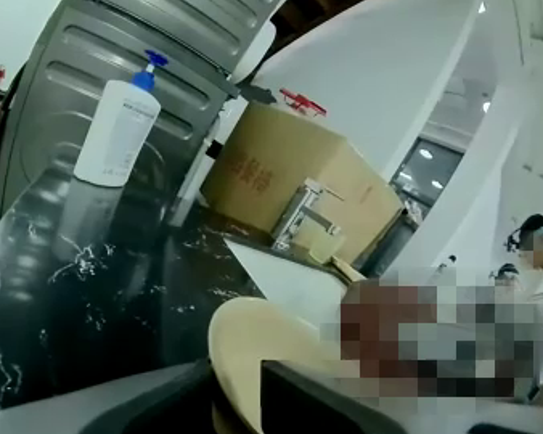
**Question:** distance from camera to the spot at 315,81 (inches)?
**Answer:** 68.3in

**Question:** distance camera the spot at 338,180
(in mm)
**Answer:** 705mm

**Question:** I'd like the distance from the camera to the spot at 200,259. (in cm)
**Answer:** 27.8cm

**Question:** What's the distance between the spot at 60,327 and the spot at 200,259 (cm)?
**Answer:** 18.5cm

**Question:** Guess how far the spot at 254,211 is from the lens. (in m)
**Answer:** 0.783m

